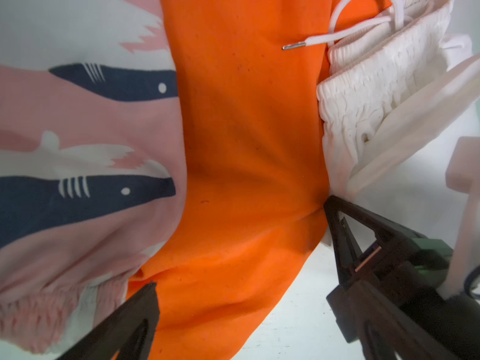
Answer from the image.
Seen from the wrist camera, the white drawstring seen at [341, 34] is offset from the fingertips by 0.070 metres right.
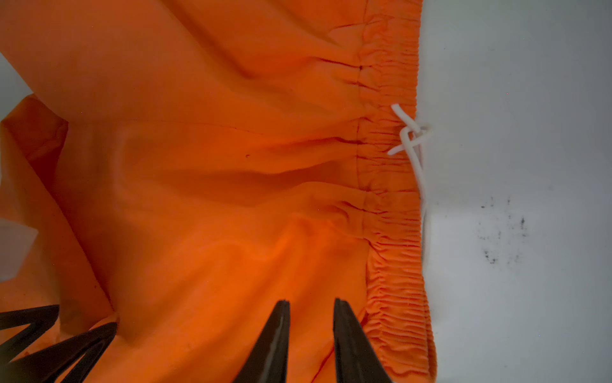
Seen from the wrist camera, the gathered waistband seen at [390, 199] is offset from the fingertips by 0.063 metres right.
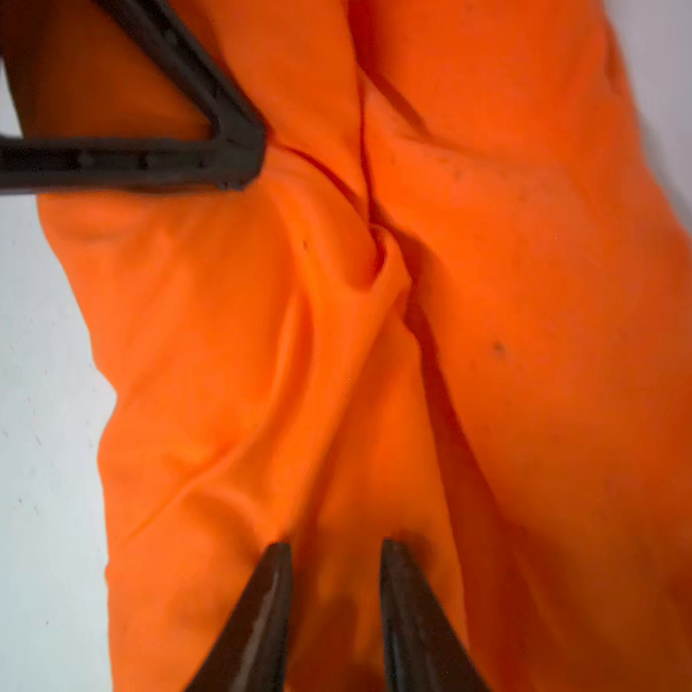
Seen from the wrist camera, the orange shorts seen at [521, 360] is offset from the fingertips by 0.049 metres right.
